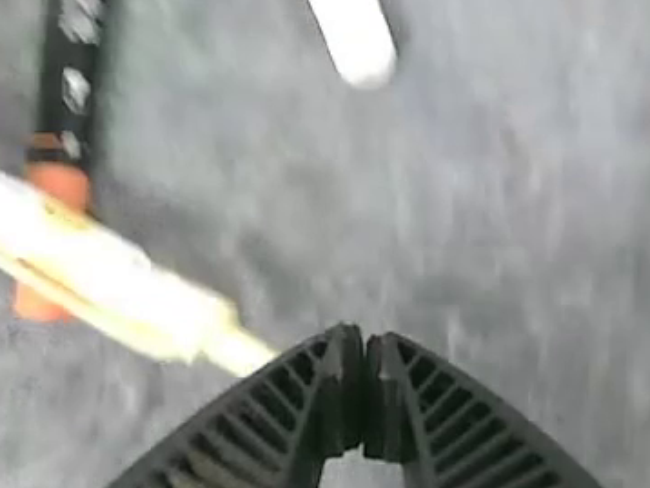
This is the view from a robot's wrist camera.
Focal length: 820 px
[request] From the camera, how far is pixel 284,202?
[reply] around 150 mm
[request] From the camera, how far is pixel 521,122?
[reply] around 147 mm
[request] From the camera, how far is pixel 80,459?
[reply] around 148 mm
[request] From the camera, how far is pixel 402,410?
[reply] around 114 mm
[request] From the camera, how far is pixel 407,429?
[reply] around 109 mm
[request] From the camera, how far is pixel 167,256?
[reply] around 152 mm
